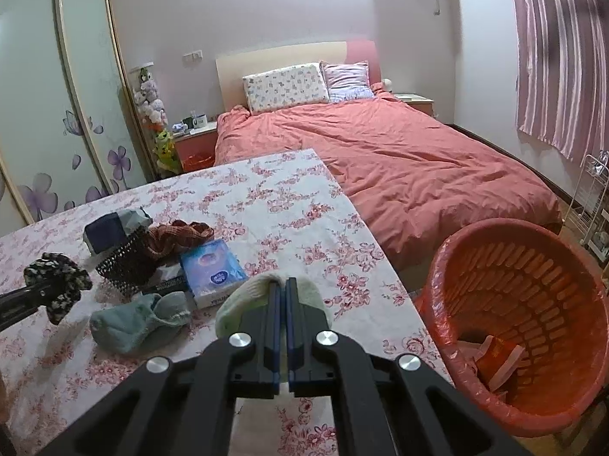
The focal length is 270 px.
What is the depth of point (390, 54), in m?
2.078
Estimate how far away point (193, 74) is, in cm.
200.7
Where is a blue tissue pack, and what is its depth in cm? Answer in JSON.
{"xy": [214, 272], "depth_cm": 23.9}
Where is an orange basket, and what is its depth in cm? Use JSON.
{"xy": [503, 278], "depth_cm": 29.3}
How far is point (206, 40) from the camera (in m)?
1.850
